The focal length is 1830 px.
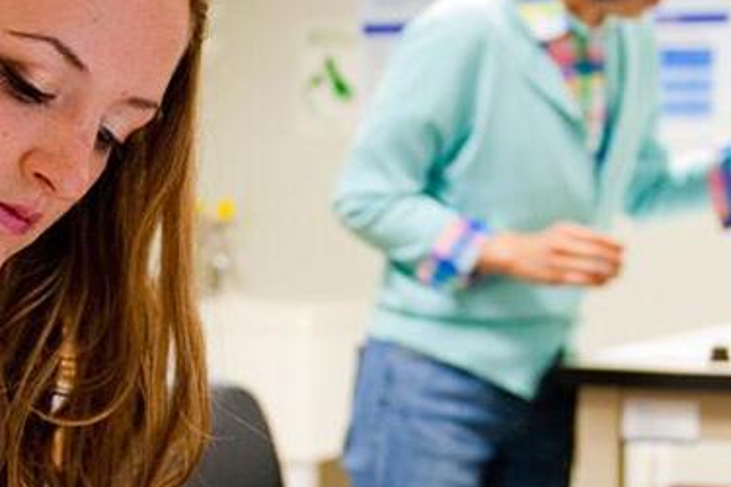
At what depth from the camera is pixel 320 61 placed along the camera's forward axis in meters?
4.97

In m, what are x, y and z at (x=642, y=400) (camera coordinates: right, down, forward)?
(0.39, 0.22, 2.64)

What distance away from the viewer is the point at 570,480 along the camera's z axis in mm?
2669

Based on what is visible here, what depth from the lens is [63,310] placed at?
124 cm

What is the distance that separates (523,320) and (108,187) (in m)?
1.35

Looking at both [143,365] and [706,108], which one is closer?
[143,365]

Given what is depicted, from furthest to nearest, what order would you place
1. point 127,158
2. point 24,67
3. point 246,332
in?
point 246,332 > point 127,158 > point 24,67

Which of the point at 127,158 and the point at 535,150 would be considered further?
the point at 535,150

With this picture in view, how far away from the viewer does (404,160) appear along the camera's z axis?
243 cm

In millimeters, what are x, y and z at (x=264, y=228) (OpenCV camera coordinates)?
(-277, -40, 5005)

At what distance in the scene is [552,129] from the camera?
247cm

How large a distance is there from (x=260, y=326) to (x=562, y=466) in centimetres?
187

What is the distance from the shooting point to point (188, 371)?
4.28 ft

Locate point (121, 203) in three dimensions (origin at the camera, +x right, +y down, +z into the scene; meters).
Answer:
(-0.16, -0.03, 1.23)

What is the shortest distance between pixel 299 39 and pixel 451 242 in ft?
8.84

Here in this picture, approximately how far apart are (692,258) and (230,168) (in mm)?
1274

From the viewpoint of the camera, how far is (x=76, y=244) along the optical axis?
4.08 ft

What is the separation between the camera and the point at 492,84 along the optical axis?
2.41 m

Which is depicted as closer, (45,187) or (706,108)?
(45,187)

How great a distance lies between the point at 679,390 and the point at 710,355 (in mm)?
207

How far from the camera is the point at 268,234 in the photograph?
500cm

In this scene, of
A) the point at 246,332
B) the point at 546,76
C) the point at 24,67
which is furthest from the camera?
the point at 246,332

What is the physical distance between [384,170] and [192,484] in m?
0.59
